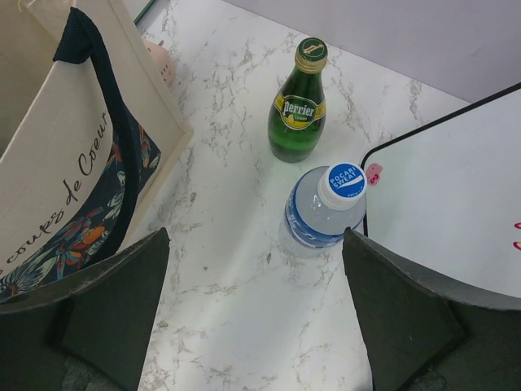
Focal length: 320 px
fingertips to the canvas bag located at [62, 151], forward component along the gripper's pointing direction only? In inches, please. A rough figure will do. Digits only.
3

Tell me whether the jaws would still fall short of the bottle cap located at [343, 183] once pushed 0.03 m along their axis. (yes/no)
yes

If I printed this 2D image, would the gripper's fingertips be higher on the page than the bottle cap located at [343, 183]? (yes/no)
no

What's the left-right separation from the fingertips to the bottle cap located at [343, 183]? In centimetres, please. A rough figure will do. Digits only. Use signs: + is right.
6

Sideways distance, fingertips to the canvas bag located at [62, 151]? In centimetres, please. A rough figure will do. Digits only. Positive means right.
-13

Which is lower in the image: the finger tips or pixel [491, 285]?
pixel [491, 285]

